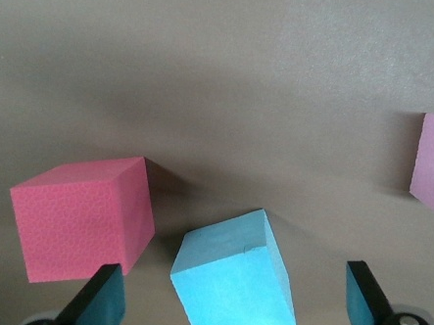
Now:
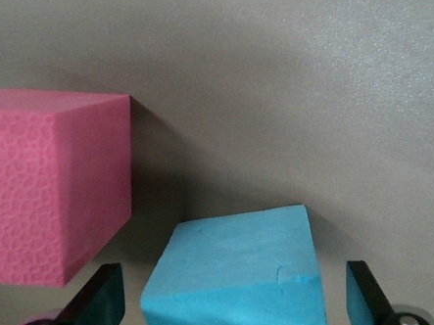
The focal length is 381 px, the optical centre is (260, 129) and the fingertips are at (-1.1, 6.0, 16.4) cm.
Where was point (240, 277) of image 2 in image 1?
[224, 255]
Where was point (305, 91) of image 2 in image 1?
[252, 138]
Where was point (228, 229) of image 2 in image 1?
[217, 231]
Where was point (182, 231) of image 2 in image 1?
[189, 236]
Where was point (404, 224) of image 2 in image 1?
[328, 212]
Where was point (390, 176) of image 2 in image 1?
[314, 183]
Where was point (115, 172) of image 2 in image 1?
[143, 205]
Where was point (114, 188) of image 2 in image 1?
[144, 215]
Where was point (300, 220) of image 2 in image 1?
[261, 218]
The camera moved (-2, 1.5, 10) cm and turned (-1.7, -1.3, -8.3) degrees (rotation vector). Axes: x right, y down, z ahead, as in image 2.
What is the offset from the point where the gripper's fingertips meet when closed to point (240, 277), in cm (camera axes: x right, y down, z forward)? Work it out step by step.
In image 1: (224, 255)
Lens distortion: small
Corrected for the turn = (224, 255) rotated by (1.7, 1.3, 8.3) degrees = (216, 237)
Disparity in y = 237 - 277 = -40 px
Pixels from centre = 237 - 129 = 108 px
Depth = (focal length * move down - pixels from centre * move ahead) / disparity = (381 * 1.5 - 108 * 10) / (-40) = (571.5 - 1080) / (-40) = -508.5 / (-40) = 12.7 cm
Right of the camera = (x - centre x) * depth / focal length = (240 - 260) * 12.7 / 381 = -0.7 cm
Down from the camera = (y - centre y) * depth / focal length = (277 - 129) * 12.7 / 381 = 4.9 cm
Offset = (right, down, depth) - fingertips = (-0.7, 4.9, 12.7) - (-1.1, 6.0, 16.4) = (0.4, -1.1, -3.7) cm
Would the fingertips close on that exact spot? maybe
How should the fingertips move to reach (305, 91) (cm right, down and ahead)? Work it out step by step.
In image 1: (252, 138)
Lens distortion: small
Corrected for the turn = (252, 138) rotated by (1.7, 1.3, 8.3) degrees = (260, 126)
Disparity in x = 260 - 305 = -45 px
Pixels from centre = 260 - 260 = 0 px
Depth = (focal length * move right - pixels from centre * move ahead) / disparity = (381 * (-2) - 0 * 10) / (-45) = (-762 - 0) / (-45) = -762 / (-45) = 16.9 cm
Right of the camera = (x - centre x) * depth / focal length = (305 - 260) * 16.9 / 381 = 2.0 cm
Down from the camera = (y - centre y) * depth / focal length = (91 - 129) * 16.9 / 381 = -1.7 cm
Offset = (right, down, depth) - fingertips = (2.0, -1.7, 16.9) - (-1.1, 6.0, 16.4) = (3.1, -7.7, 0.5) cm
Would the fingertips close on that exact spot? no
